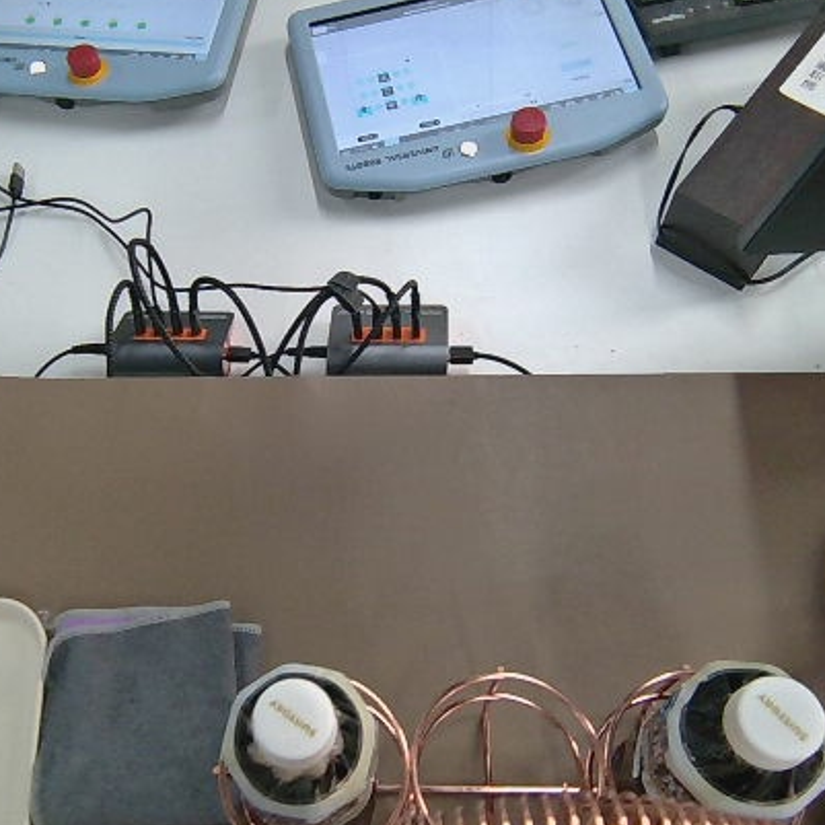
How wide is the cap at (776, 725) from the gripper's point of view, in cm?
About 3.8 centimeters.

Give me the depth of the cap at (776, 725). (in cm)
Approximately 36.5 centimeters.

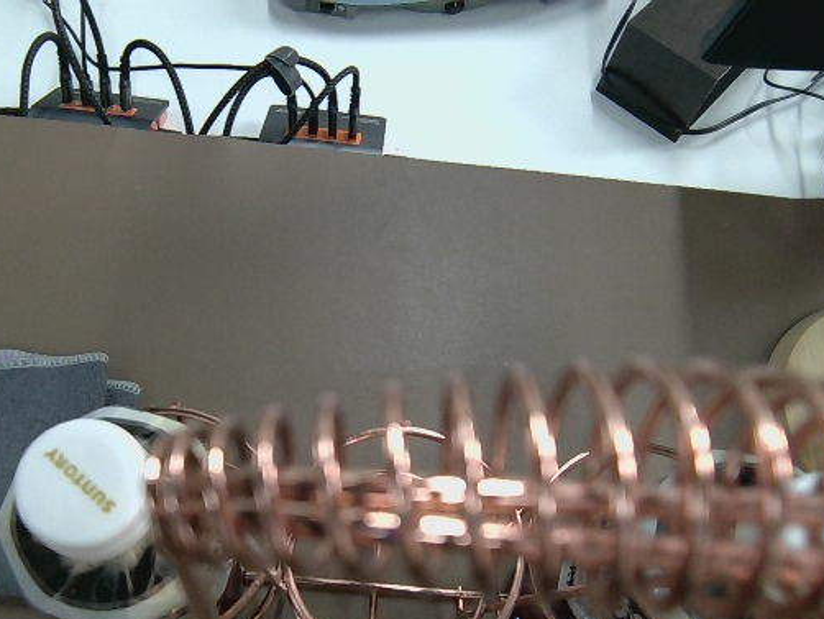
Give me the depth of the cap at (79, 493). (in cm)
Approximately 16.9 centimeters.

